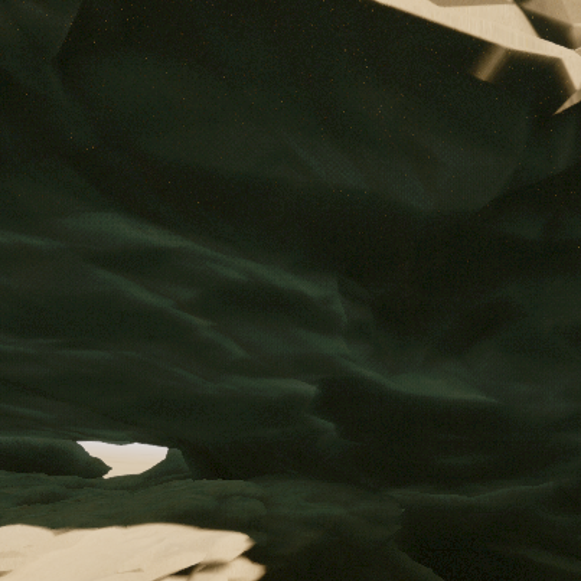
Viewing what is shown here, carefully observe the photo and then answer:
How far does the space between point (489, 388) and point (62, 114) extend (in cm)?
714

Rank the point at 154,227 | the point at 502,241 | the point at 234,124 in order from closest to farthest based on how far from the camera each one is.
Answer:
the point at 234,124 → the point at 502,241 → the point at 154,227

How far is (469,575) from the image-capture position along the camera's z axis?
1225 cm

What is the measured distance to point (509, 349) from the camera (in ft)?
21.3

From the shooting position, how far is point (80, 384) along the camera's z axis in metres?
9.77

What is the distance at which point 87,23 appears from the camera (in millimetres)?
4514

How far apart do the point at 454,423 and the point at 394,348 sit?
2636 millimetres

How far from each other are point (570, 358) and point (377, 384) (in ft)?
12.2

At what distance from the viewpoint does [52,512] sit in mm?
7486

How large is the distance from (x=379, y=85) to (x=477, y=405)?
6.21 meters

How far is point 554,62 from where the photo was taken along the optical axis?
460 cm

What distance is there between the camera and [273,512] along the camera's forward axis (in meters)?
7.70

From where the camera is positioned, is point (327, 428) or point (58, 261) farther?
point (327, 428)

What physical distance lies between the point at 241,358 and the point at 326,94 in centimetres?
562

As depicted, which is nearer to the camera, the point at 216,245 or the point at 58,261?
the point at 216,245

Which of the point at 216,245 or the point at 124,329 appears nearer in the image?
the point at 216,245

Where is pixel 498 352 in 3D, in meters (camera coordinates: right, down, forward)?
(3.16, 0.95, 6.57)

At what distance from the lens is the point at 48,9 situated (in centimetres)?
457

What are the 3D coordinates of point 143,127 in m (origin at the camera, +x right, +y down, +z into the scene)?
(-1.45, -1.64, 5.16)

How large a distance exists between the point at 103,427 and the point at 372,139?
9.73 metres

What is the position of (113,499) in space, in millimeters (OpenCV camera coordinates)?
(-3104, 3773, 8519)

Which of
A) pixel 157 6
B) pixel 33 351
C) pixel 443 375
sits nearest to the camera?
pixel 157 6

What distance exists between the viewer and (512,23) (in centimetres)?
509
